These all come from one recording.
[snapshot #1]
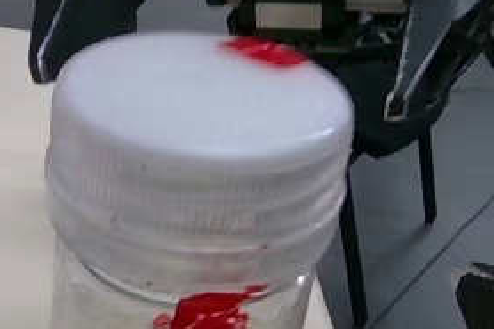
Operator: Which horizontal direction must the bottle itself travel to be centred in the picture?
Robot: right
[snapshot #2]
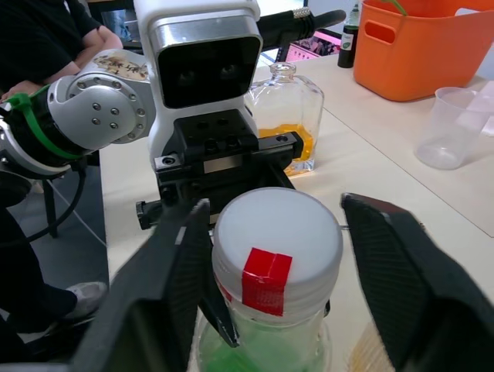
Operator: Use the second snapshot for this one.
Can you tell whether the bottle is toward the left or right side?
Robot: right
